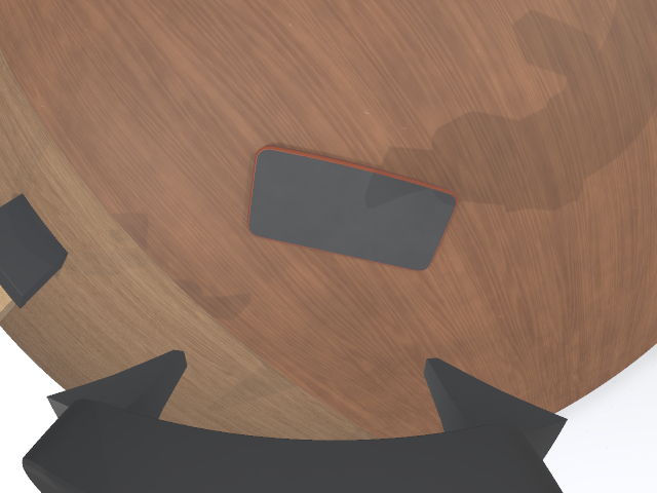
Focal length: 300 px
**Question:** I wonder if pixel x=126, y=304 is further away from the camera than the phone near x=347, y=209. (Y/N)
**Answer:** Y

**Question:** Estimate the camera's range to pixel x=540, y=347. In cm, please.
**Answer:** 30.4cm

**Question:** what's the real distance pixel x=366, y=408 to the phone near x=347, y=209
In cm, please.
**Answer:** 29.6cm

